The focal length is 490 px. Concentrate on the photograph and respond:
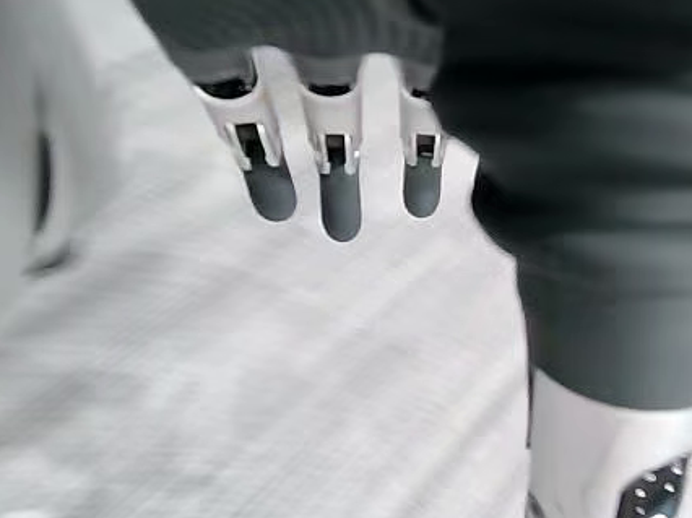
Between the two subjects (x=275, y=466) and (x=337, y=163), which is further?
(x=275, y=466)

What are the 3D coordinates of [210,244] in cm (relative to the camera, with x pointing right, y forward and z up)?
(-15.6, 61.6, 1.4)

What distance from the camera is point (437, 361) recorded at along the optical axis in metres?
0.731

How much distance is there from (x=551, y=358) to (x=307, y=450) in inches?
24.06

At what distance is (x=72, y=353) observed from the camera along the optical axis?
1.783ft

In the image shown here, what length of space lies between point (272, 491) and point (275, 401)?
110 mm

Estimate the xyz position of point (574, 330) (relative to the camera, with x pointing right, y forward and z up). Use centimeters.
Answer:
(3.1, 6.3, -1.0)

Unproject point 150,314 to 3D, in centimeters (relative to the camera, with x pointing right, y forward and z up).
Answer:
(-21.3, 57.9, -6.4)

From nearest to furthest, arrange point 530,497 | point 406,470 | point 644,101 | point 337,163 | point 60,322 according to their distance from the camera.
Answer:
point 644,101 < point 530,497 < point 337,163 < point 60,322 < point 406,470

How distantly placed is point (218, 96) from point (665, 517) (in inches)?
5.30

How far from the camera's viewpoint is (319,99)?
0.534 ft

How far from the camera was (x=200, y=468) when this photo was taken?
22.57 inches

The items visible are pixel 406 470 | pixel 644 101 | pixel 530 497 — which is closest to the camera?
pixel 644 101

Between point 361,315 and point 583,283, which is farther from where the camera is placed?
point 361,315

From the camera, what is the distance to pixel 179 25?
0.091 m

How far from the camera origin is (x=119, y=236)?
57.8 centimetres

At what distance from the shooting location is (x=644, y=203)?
53mm

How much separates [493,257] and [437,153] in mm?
679

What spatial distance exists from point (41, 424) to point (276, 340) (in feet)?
0.811

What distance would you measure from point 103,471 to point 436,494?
43.9 centimetres

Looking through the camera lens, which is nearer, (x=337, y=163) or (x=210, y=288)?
(x=337, y=163)

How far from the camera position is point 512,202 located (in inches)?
2.50

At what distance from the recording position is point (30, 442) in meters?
0.516
